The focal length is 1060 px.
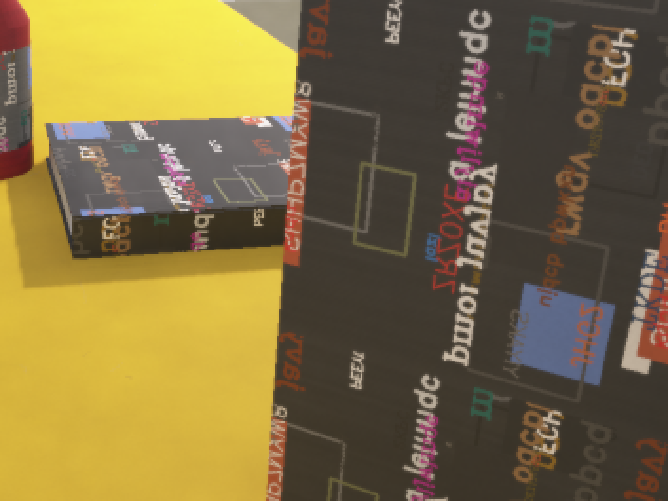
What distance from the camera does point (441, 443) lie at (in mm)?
259

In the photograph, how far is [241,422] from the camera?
34.9 cm

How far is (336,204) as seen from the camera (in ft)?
0.811

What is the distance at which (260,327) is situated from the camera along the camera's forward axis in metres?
0.408

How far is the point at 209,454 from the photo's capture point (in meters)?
0.331

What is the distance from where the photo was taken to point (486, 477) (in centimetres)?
25.8

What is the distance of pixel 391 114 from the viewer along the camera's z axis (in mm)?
234
